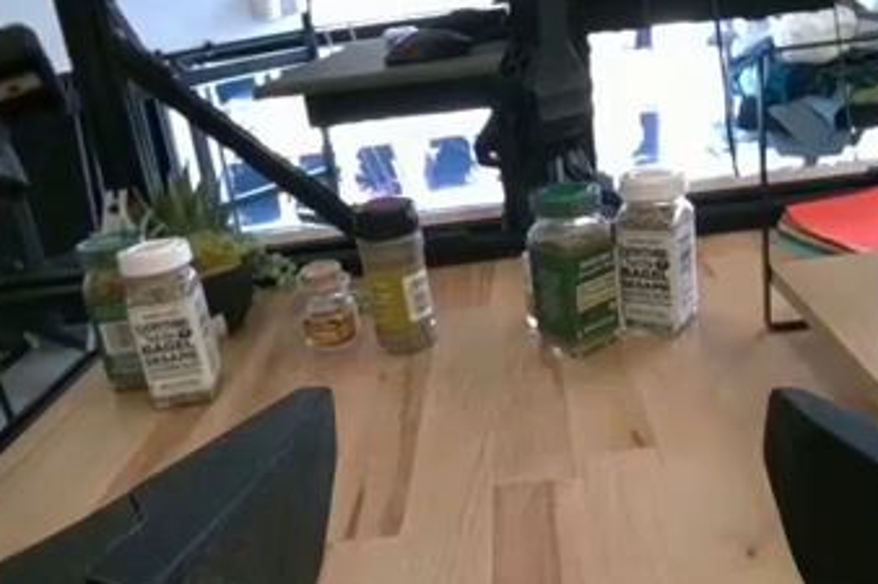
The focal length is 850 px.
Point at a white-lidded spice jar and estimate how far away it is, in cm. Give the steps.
Pixel: (167, 312)
Endpoints: (148, 243), (192, 400)
Span in pixels = sqrt((192 - 148)**2 + (400 - 243)**2) = 163 px
Physical span ~ 11.0 cm
Depth = focal length * physical span / span in pixels = 850 * 11.0 / 163 = 57.4 cm
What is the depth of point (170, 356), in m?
0.557
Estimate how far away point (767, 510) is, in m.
0.383
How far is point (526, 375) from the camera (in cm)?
54.2
